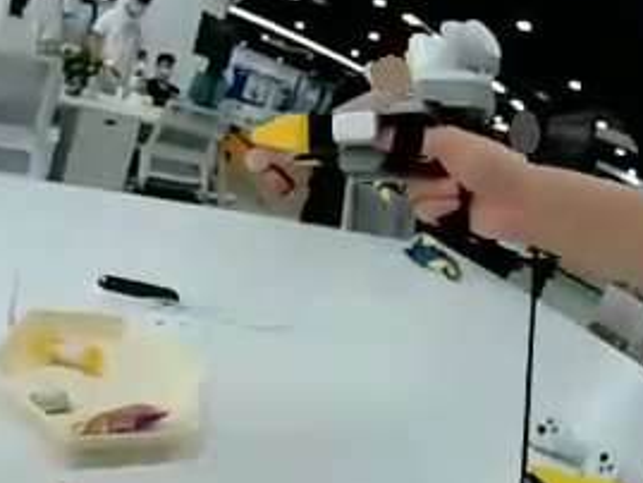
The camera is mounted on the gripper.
- Let me know the depth of the point at column 395, row 94.
(A) 14.4 inches
(B) 26.0 inches
- A
- Depth of the point at column 132, row 307 from the viewer?
(A) 68.7 inches
(B) 24.7 inches
(C) 14.8 inches
(D) 41.2 inches
- B
- What's the camera depth reading for the point at column 354, row 364?
(A) 6.9 inches
(B) 14.2 inches
(C) 28.9 inches
(D) 59.0 inches
- C
- What's the camera depth reading for the point at column 584, row 410?
(A) 120.5 inches
(B) 65.7 inches
(C) 19.5 inches
(D) 35.8 inches
- D
- What depth would a depth sensor at the camera report for the point at column 407, row 108?
(A) 13.7 inches
(B) 3.6 inches
(C) 1.8 inches
(D) 7.0 inches
- A
- So is the point at column 68, row 340 further from the camera than 40 inches, would you say?
(A) Yes
(B) No
- B
